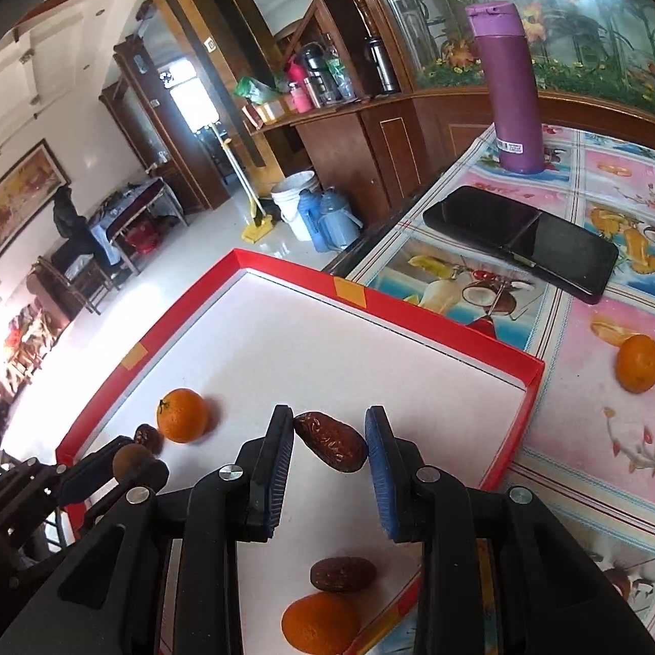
the dark red date seen at column 340, row 447 estimated length	3.2 cm
nearest to cam (the brown round fruit seen at column 129, row 456|the orange seen at column 182, row 415)	the brown round fruit
distance the dark red date seen at column 340, row 447 to the orange seen at column 182, row 415	10.6 cm
